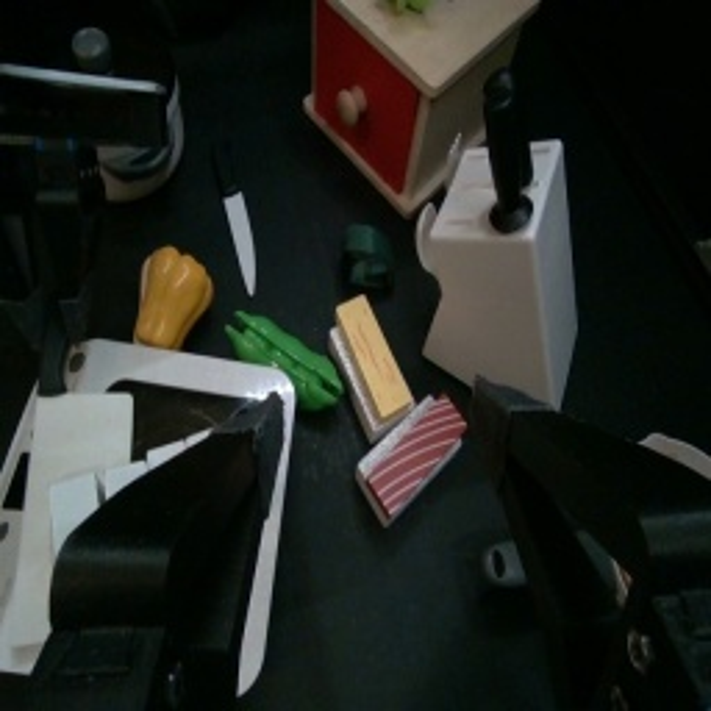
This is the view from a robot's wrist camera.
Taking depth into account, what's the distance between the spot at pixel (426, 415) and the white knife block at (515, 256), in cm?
10.5 cm

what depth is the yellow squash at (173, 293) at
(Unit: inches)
12.6 in

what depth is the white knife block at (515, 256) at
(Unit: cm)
26.9 cm

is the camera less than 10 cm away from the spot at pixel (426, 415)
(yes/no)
No

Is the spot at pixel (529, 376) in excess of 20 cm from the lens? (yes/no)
Yes

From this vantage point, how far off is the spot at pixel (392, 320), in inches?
14.9 in

